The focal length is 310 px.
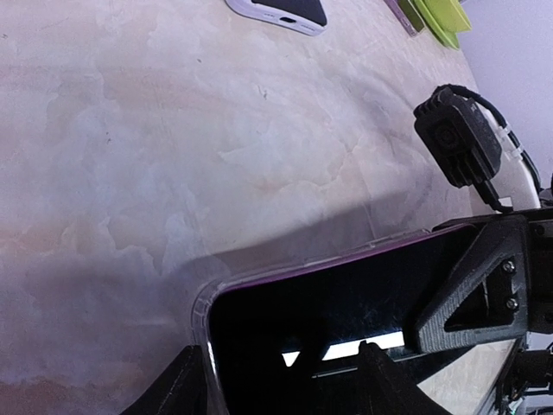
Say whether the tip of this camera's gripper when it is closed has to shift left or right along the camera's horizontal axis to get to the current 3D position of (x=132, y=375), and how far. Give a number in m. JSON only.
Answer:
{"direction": "left", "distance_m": 0.050}

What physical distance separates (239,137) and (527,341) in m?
0.607

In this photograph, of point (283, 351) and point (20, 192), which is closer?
point (20, 192)

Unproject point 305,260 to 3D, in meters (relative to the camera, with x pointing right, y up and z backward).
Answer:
(0.013, -0.024, -0.138)

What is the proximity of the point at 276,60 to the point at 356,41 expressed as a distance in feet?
0.338

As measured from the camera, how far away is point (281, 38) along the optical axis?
163mm

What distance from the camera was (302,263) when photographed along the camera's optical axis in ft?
0.449

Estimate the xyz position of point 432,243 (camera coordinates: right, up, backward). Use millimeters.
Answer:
(69, -16, -124)

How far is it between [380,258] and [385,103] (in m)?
0.150

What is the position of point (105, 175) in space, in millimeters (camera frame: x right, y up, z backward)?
(-60, 11, -94)

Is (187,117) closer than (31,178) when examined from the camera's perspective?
No

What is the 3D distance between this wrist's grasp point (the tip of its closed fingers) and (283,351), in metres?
0.007

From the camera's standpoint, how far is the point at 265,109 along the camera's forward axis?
5.63 inches

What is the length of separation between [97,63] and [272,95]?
86 millimetres

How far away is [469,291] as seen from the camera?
0.118 m

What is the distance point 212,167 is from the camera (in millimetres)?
120

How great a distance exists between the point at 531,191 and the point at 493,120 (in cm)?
4.8

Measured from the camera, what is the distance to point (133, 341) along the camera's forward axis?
0.289 feet

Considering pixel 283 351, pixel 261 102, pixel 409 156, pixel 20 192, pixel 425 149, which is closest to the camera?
pixel 20 192

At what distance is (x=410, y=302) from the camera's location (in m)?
0.116

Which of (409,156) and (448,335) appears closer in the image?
(448,335)

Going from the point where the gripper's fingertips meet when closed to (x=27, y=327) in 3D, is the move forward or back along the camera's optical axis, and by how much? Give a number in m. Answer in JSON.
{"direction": "back", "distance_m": 0.026}

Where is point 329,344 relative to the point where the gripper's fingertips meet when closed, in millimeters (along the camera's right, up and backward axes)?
(18, 0, -11)

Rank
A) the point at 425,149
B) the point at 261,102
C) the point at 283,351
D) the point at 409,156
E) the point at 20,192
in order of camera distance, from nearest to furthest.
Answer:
1. the point at 20,192
2. the point at 283,351
3. the point at 261,102
4. the point at 409,156
5. the point at 425,149

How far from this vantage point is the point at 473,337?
0.118 m

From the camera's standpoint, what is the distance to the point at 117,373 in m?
0.082
